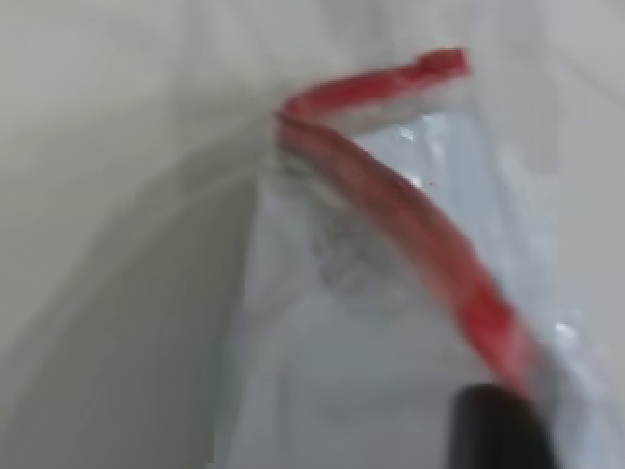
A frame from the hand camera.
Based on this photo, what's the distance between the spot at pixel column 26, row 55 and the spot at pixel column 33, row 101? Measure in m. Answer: They're about 0.013 m apart.
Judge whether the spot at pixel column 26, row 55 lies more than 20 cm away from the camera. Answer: Yes.
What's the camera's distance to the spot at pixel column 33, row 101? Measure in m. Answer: It's 0.296 m away.
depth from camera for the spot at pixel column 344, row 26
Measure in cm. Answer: It's about 37.8 cm away.
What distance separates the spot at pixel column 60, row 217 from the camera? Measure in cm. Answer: Maybe 29.0 cm.
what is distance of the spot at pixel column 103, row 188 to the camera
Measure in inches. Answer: Estimated at 11.8 in.
